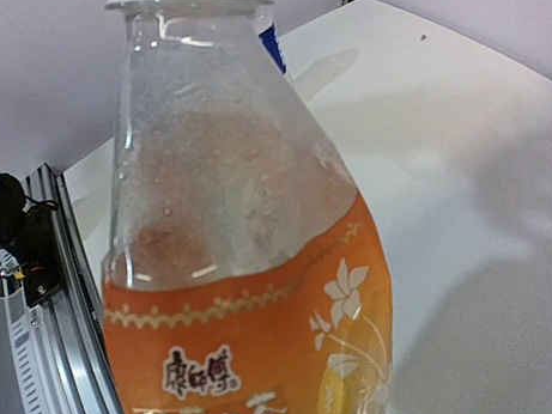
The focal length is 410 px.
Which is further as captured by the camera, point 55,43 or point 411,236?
point 55,43

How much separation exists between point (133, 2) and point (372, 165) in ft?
1.491

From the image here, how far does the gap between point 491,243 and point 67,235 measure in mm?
568

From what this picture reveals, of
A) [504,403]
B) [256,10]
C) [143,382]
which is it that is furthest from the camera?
[504,403]

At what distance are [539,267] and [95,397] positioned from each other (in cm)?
49.6

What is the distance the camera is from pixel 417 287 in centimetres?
38.3

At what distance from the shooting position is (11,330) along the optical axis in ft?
1.559

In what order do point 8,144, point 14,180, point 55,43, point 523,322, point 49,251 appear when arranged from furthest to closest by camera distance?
point 8,144 → point 55,43 → point 49,251 → point 14,180 → point 523,322

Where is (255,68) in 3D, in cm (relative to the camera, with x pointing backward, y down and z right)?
(-6.7, -2.3, -0.3)

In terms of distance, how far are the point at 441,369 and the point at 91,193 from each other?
547mm

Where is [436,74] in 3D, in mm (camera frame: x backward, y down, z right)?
(-569, -202, 244)

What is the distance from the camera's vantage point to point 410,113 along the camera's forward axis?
53.1 cm

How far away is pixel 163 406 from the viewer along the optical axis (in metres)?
0.048

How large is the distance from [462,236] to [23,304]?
0.580 m

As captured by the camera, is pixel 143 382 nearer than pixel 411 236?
Yes

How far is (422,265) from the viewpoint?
1.298ft

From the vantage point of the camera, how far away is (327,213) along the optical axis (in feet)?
0.215

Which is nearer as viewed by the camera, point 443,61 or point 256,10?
point 256,10

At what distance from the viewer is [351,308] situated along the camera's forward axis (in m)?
0.062

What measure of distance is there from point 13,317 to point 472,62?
79.1 centimetres

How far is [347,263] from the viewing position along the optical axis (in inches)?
2.54

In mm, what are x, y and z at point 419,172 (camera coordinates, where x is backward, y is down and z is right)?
(-466, -41, 171)

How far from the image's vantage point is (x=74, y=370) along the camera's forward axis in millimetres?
416
